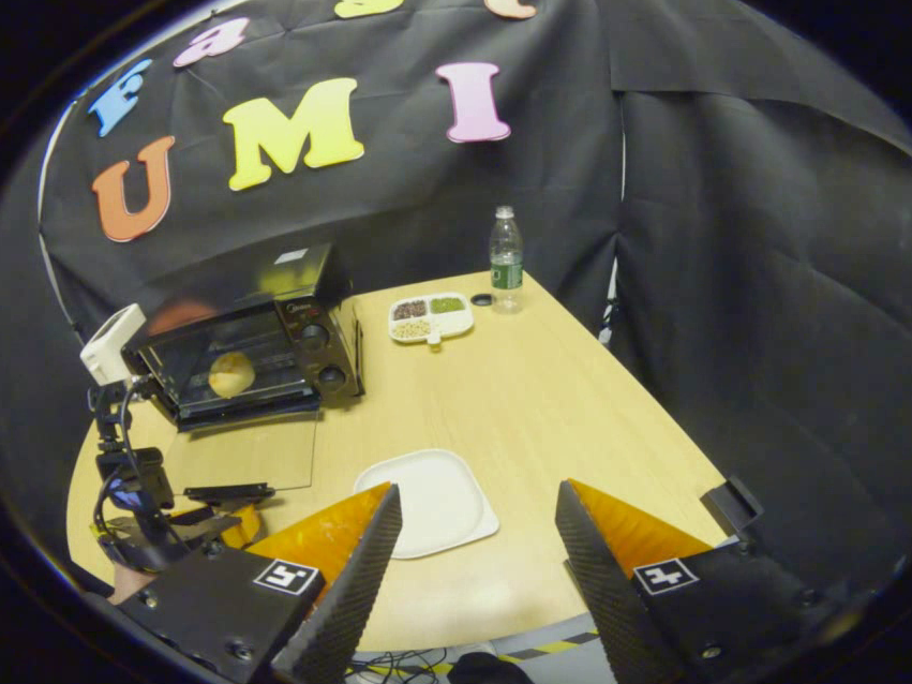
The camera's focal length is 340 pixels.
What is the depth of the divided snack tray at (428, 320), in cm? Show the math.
Physical size ~ 15.8 cm
Opposite edges: (388, 326), (472, 312)
Size in the image = sqrt((472 - 388)**2 + (326 - 312)**2) = 85 px
Distance from the camera = focal length * physical size / size in the image = 340 * 15.8 / 85 = 63.2 cm
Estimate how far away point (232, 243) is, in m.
0.683
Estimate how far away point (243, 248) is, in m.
0.704
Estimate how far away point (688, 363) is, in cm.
85.6
